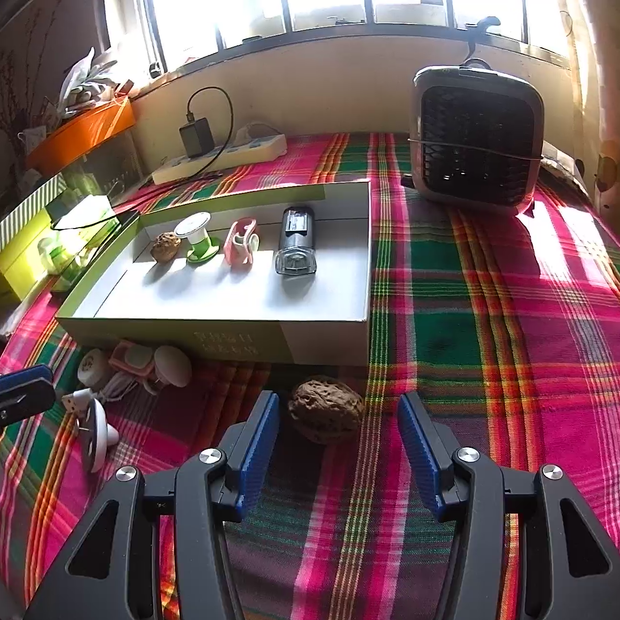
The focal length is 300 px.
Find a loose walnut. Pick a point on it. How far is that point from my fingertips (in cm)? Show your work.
Where the fingertips would meet: at (338, 405), depth ≈ 12.9 cm
Loose walnut: at (326, 409), depth ≈ 10.9 cm
Forward = object depth - fingertip depth = 10.9 - 12.9 = -2.0 cm
Right of the fingertips ≈ -0.5 cm
Down from the fingertips ≈ -0.4 cm
Straight-line distance = √(forward² + right² + down²) = √((-2.0)² + (-0.5)² + (-0.4)²) = 2.1 cm
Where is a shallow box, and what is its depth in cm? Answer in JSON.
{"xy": [222, 332], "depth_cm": 13.7}
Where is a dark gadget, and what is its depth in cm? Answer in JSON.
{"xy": [295, 240], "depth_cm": 19.1}
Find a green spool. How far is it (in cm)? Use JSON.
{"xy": [199, 236], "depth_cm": 21.6}
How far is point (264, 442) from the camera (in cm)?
9.4
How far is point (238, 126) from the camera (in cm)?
46.1
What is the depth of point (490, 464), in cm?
7.0
